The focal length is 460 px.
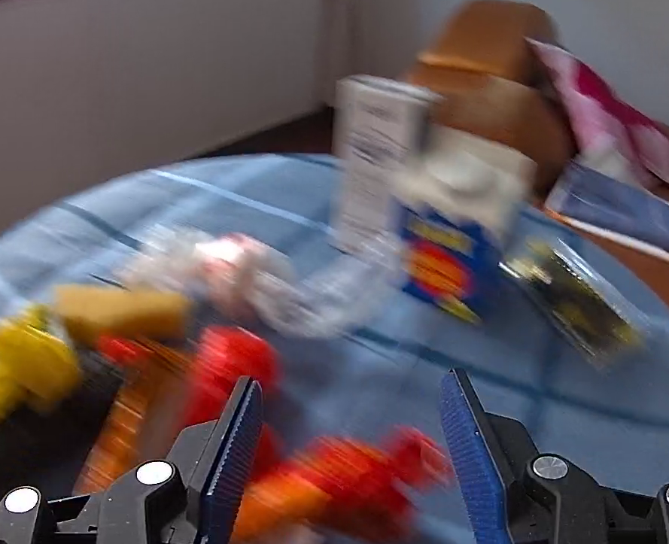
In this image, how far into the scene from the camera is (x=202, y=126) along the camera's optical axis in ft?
6.09

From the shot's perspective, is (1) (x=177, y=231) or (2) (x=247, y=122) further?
(2) (x=247, y=122)

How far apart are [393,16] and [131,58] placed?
1571 mm

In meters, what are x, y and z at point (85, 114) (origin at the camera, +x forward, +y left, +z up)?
(1.335, 0.838, 0.523)

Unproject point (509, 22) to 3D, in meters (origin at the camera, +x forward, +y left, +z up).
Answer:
(1.212, -0.534, 0.768)

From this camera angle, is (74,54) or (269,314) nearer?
(269,314)

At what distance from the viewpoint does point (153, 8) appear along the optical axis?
1.38 metres

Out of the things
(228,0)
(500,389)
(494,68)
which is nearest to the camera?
(500,389)

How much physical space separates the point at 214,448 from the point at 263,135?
7.461 feet

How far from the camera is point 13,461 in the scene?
164mm

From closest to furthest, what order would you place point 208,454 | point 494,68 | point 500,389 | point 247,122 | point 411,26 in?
point 208,454 < point 500,389 < point 494,68 < point 247,122 < point 411,26

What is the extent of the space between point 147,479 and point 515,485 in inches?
2.56

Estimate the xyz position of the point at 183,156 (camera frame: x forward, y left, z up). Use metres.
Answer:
(1.827, 0.632, 0.478)

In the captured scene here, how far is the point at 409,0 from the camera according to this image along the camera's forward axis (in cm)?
225.6

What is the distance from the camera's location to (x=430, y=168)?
291mm

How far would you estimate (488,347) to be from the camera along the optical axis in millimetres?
284

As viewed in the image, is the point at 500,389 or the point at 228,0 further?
the point at 228,0

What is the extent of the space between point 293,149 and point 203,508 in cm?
235.5

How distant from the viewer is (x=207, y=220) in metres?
0.39

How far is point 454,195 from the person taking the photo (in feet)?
0.91

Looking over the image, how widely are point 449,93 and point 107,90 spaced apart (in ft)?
3.69

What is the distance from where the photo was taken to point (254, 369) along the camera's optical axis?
22.4 cm

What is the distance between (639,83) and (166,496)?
2.62m
